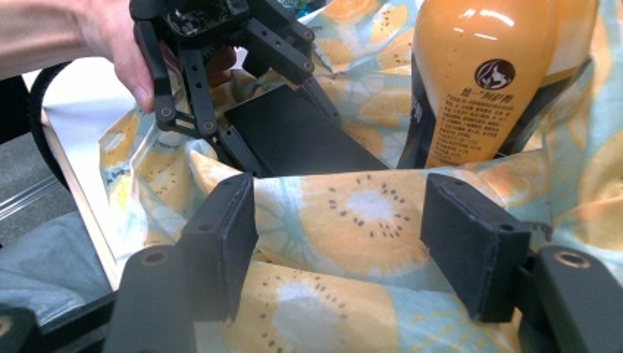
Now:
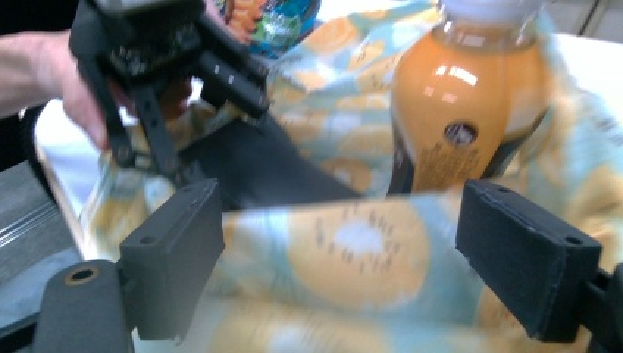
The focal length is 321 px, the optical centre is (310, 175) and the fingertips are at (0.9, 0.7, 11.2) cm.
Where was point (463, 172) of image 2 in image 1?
[493, 122]
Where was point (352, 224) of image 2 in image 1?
[365, 190]
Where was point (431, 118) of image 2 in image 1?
[459, 59]
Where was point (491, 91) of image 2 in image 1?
[535, 22]
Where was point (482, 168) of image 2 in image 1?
[516, 116]
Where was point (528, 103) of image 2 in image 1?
[578, 38]
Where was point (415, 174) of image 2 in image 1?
[435, 127]
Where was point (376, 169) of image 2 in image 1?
[388, 134]
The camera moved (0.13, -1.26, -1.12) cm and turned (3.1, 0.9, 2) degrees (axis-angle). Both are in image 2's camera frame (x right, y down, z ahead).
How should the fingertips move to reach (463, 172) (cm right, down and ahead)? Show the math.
Same point in image 1: (493, 122)
Lens distortion: small
With the camera's turn undone = (493, 122) rotated by (-3.1, -0.9, -2) degrees = (483, 134)
Shift in y = 134 - 172 = -38 px
Pixels from centre = 134 - 175 = -41 px
Depth = (focal length * move down - pixels from centre * move ahead) / shift = (321 * (-1.26) - (-41) * (-1.12)) / (-38) = (-404.46 - 45.92) / (-38) = -450.38 / (-38) = 11.9 cm
Right of the camera = (x - centre x) * depth / focal length = (463 - 310) * 11.9 / 321 = 5.7 cm
Down from the camera = (y - centre y) * depth / focal length = (172 - 175) * 11.9 / 321 = -0.1 cm
From the fingertips = (right, down, depth) - fingertips = (5.7, -0.1, 11.9) - (0.9, 0.7, 11.2) = (4.8, -0.8, 0.7) cm
Is that point where the fingertips would close? maybe
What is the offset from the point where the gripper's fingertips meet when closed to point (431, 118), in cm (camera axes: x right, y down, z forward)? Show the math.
Same point in image 1: (459, 59)
Lens distortion: small
With the camera's turn undone = (459, 59) rotated by (-3.1, -0.9, -2) degrees = (447, 74)
Shift in y = 74 - 118 = -44 px
Pixels from centre = 74 - 175 = -101 px
Depth = (focal length * move down - pixels from centre * move ahead) / shift = (321 * (-1.26) - (-101) * (-1.12)) / (-44) = (-404.46 - 113.12) / (-44) = -517.58 / (-44) = 11.8 cm
Right of the camera = (x - centre x) * depth / focal length = (431 - 310) * 11.8 / 321 = 4.4 cm
Down from the camera = (y - centre y) * depth / focal length = (118 - 175) * 11.8 / 321 = -2.1 cm
From the fingertips = (right, down, depth) - fingertips = (4.4, -2.1, 11.8) - (0.9, 0.7, 11.2) = (3.5, -2.8, 0.6) cm
Is that point where the fingertips would close? no
